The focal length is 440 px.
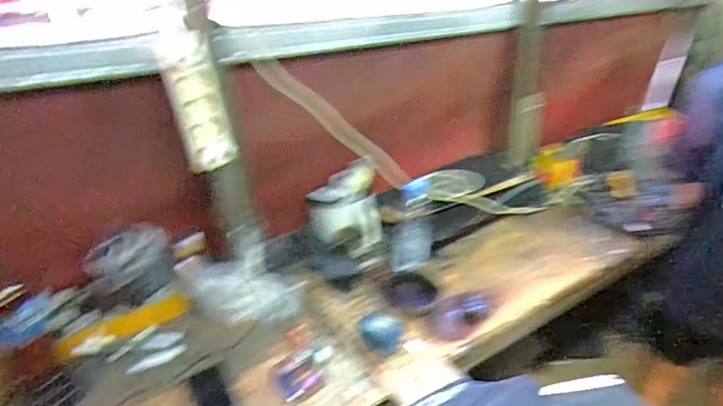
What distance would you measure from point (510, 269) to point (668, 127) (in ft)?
2.872

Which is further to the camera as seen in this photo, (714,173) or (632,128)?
(632,128)

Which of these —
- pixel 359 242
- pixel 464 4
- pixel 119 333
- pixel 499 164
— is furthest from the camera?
pixel 499 164

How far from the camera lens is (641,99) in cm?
237.4

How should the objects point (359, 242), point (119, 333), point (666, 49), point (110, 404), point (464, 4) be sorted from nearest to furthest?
point (110, 404) < point (119, 333) < point (359, 242) < point (464, 4) < point (666, 49)

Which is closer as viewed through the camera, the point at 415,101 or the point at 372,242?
the point at 372,242

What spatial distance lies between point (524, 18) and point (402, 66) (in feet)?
1.362

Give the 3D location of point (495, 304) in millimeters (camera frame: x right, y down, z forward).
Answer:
(314, 236, 1035)

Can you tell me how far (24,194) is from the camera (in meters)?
0.776

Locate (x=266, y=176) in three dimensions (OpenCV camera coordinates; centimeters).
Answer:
(-25.2, -7.0, 117.7)

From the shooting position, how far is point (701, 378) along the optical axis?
1.350m

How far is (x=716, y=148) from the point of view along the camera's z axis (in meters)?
1.003

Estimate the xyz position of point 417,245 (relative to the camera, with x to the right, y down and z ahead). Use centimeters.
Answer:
(14.2, 10.8, 112.5)

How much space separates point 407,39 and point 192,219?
797 millimetres

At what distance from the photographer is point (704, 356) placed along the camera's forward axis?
135.0 centimetres

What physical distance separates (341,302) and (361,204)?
301 millimetres

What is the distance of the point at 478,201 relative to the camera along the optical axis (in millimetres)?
1229

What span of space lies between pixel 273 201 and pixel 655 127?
1344mm

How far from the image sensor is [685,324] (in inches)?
54.68

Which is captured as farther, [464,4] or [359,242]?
[464,4]

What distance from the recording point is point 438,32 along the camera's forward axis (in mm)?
1343

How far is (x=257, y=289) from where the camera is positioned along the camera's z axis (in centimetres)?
105.2

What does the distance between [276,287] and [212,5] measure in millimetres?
631
